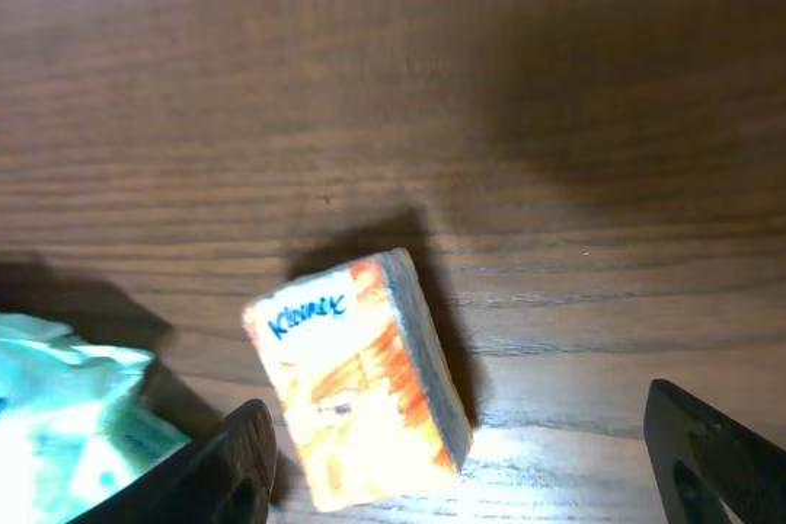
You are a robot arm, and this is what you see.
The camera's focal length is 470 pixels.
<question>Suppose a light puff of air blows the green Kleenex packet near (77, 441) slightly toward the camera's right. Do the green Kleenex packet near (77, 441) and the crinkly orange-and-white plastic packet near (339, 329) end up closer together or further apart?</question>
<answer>closer together</answer>
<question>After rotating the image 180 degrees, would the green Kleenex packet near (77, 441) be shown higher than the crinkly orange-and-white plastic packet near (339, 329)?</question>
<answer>yes</answer>
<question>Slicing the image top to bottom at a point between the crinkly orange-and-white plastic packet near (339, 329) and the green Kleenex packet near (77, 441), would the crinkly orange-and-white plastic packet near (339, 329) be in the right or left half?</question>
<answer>right</answer>
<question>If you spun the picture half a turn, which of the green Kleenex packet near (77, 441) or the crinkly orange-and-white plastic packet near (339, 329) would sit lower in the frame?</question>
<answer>the crinkly orange-and-white plastic packet</answer>
